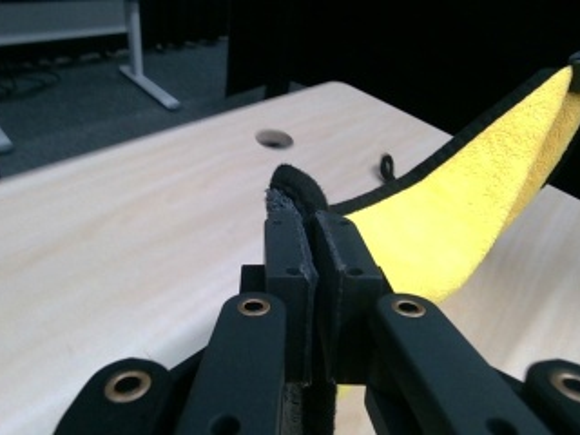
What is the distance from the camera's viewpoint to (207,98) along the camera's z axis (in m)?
2.19

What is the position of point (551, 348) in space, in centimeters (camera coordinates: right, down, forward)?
(21.7, 10.9, 33.4)

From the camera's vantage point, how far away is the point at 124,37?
244.6cm

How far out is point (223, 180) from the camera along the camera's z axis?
427mm

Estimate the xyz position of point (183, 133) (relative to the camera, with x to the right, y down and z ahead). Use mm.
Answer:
(-132, -105, 484)

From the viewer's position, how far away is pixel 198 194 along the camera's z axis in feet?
1.31

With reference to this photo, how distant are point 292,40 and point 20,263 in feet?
4.91

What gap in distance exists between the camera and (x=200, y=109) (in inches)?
81.72

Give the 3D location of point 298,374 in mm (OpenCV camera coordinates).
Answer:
(2, 33, 83)

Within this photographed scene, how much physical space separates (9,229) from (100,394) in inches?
13.63

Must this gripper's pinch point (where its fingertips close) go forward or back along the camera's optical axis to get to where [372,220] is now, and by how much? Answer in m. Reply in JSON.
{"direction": "forward", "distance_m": 0.101}

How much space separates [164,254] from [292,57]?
1.48m

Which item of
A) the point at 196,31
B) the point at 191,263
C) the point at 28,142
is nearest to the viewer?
the point at 191,263

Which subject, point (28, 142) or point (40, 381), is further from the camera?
point (28, 142)

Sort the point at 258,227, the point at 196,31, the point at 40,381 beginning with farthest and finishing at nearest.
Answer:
the point at 196,31
the point at 258,227
the point at 40,381

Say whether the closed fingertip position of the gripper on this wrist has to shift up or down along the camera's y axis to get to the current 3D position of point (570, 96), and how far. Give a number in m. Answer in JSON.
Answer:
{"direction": "up", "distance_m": 0.099}

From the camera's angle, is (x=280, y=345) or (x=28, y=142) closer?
(x=280, y=345)

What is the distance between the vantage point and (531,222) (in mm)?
466

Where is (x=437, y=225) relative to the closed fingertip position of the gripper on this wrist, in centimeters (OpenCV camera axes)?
(8.1, -0.3, 11.8)

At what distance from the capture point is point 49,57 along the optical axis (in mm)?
2180

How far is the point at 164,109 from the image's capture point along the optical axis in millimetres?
2014

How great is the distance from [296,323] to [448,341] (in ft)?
0.10

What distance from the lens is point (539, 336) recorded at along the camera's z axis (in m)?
0.34

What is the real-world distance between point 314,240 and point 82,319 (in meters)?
0.24

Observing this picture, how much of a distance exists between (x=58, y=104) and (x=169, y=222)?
1.92 metres

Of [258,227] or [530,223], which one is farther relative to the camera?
[530,223]

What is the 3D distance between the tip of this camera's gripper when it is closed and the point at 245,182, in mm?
323
